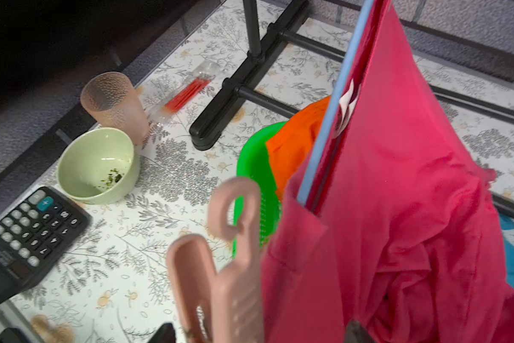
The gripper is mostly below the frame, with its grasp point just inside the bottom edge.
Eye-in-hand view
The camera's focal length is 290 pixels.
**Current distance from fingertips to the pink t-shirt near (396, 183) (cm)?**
27.2 cm.

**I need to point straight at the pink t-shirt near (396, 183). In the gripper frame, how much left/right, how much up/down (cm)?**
Right 15.1 cm, down 6.0 cm.

